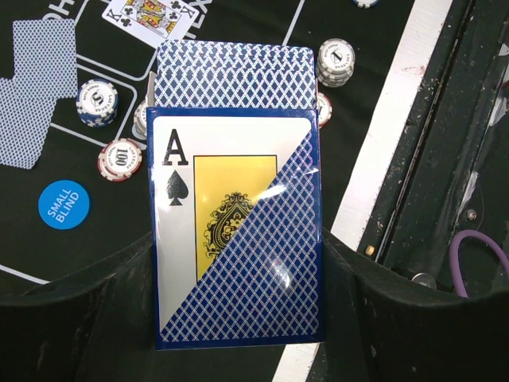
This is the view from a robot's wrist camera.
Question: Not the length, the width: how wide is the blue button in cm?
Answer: 5.2

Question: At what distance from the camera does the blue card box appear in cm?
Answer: 11.5

